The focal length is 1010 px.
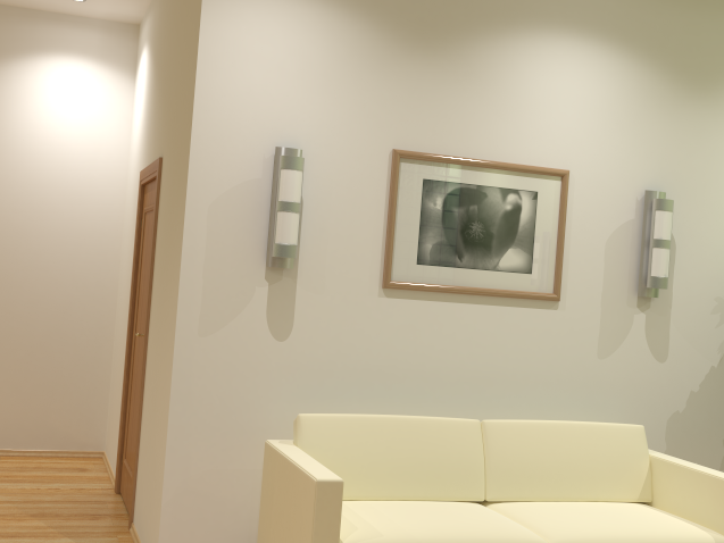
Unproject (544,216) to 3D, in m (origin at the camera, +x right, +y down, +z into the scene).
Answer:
(0.97, -0.29, 5.32)

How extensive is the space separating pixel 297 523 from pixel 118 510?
2.46 meters

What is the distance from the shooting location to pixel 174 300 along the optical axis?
4.83m

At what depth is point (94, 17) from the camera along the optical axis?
765cm

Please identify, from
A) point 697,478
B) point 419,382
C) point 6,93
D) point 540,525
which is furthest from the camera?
point 6,93

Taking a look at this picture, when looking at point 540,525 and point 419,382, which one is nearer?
point 540,525

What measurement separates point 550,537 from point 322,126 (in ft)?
7.18

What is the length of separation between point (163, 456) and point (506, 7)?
2.85m

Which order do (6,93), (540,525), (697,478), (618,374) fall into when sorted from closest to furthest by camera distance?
(540,525), (697,478), (618,374), (6,93)

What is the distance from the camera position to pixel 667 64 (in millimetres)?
5549

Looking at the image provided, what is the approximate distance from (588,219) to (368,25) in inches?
61.6

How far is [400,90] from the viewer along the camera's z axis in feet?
16.6

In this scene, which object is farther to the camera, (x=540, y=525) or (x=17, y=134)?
(x=17, y=134)

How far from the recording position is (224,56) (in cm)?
477

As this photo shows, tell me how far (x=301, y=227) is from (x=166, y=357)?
0.92m

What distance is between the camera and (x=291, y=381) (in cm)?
490

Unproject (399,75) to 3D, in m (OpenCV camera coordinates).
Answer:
(0.19, -0.98, 5.05)

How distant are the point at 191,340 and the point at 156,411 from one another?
60 cm

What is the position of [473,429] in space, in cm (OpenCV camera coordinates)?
(53, 76, 485)

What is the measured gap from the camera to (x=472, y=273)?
5.19 metres

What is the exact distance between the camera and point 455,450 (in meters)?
4.77

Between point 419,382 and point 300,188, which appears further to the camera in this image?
point 419,382

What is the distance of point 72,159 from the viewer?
25.0 feet
